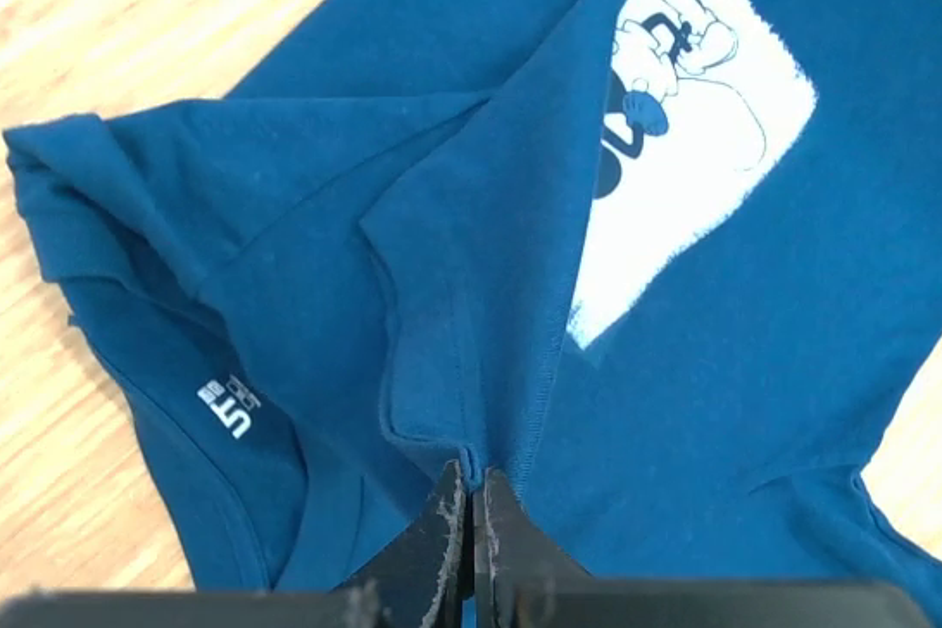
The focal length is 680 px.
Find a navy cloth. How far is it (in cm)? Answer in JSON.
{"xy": [328, 285], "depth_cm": 26.1}
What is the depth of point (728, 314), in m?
0.309
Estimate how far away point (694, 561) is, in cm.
29.4
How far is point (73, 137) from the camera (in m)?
0.237
